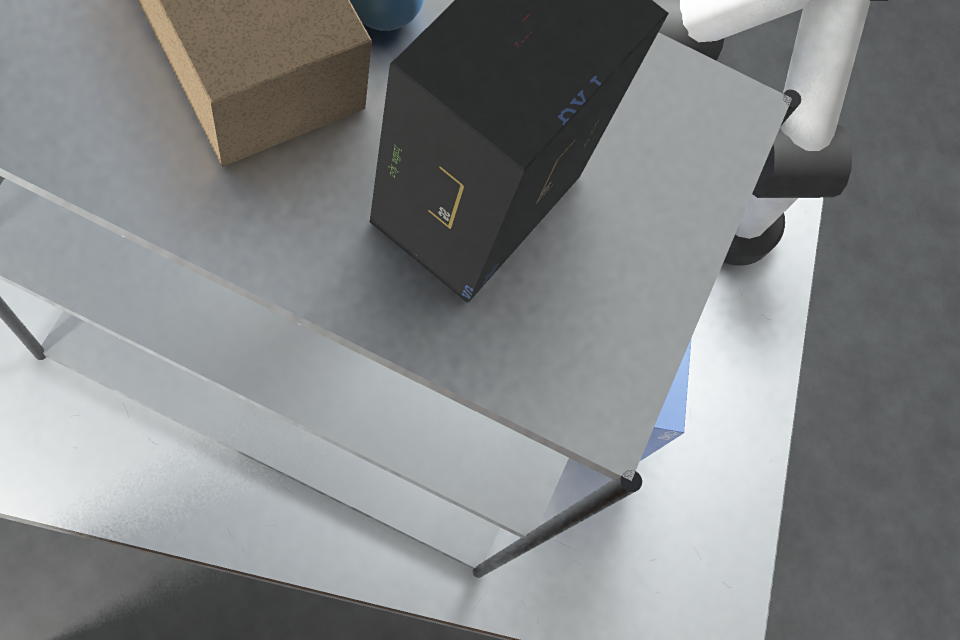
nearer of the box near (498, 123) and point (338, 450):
the box near (498, 123)
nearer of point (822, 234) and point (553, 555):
point (553, 555)
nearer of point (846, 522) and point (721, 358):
point (721, 358)
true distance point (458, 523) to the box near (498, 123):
68 cm
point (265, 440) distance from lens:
105 cm
